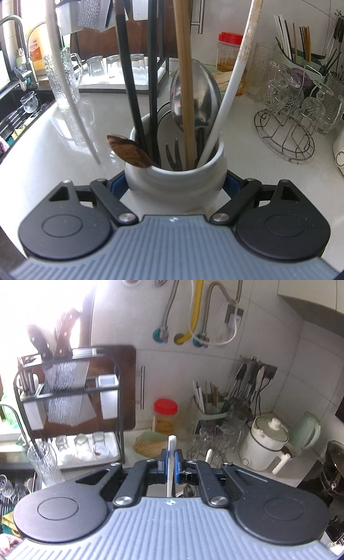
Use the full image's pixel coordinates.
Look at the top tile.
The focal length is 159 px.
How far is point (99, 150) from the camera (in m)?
0.26
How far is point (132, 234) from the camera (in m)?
0.04
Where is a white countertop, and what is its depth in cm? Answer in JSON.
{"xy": [54, 151], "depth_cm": 24.5}
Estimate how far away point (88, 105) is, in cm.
36.2
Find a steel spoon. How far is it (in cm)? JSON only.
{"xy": [202, 97], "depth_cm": 9.3}
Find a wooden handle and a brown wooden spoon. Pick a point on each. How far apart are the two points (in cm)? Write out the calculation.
Wooden handle: pixel (185, 86), depth ≈ 7.5 cm
Brown wooden spoon: pixel (129, 151), depth ≈ 8.0 cm
Offset in the image plane ≈ 4.3 cm
Depth offset = 8.0 − 7.5 = 0.5 cm
Total distance = √(offset in the image plane² + depth offset²) = √(4.3² + 0.5²) = 4.3 cm
